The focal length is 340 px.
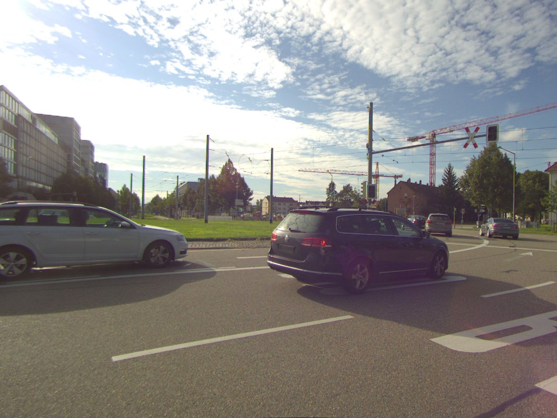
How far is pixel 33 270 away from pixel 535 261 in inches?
524

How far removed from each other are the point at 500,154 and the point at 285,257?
5065 centimetres

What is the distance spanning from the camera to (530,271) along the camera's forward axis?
27.6ft

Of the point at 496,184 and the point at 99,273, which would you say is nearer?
the point at 99,273

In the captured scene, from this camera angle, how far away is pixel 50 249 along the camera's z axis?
7.19 meters

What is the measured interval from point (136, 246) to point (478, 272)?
819cm

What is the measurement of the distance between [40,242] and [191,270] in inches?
115

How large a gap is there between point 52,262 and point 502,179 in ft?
164

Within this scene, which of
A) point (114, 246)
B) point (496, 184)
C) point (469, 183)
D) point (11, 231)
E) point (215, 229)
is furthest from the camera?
point (469, 183)

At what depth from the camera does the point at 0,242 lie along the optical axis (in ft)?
22.2

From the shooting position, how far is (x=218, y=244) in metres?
12.5

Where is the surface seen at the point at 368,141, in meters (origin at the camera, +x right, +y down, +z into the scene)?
(6.21, -4.43, 23.24)

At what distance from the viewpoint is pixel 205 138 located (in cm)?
3501

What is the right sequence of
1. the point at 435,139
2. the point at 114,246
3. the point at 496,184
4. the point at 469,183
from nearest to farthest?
the point at 114,246, the point at 435,139, the point at 496,184, the point at 469,183

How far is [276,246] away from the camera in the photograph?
5330mm

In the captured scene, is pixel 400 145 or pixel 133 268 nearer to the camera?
pixel 133 268

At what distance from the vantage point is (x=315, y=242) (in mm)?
5210

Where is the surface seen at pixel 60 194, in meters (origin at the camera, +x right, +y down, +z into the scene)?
(-49.57, -3.23, 81.69)

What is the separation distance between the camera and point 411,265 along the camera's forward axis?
7.08 meters

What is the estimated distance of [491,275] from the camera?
7711 mm

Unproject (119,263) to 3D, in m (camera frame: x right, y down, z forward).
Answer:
(-3.53, 1.16, 7.91)

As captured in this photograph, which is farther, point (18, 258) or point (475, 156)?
point (475, 156)

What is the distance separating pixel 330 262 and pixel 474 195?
5096 cm
